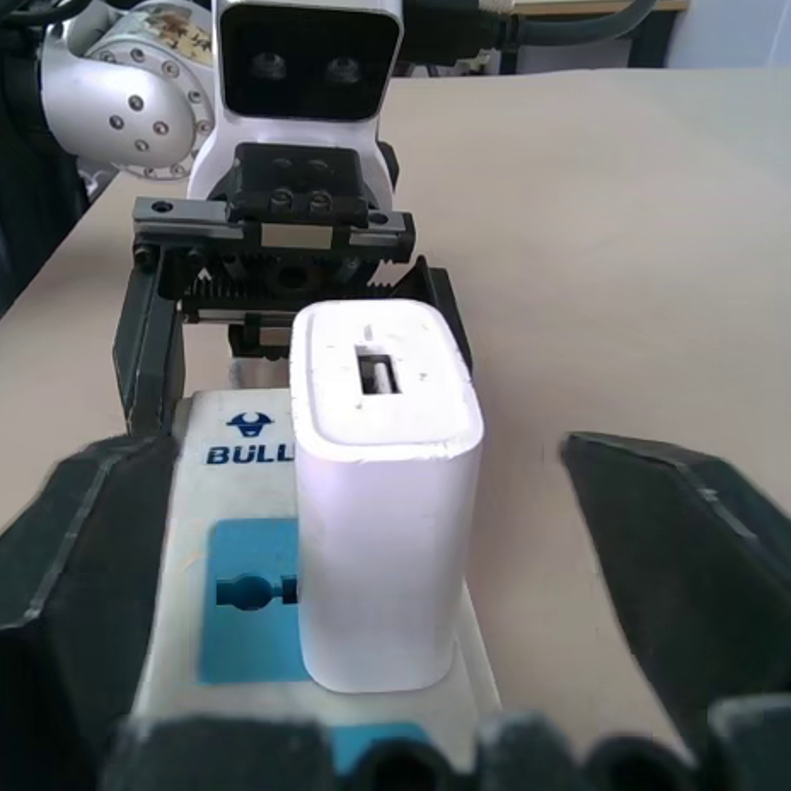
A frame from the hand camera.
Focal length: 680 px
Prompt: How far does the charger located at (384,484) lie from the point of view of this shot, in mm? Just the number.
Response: 90

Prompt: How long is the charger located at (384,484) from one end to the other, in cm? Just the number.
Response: 6.0

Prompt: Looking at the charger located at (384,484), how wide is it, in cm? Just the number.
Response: 2.5

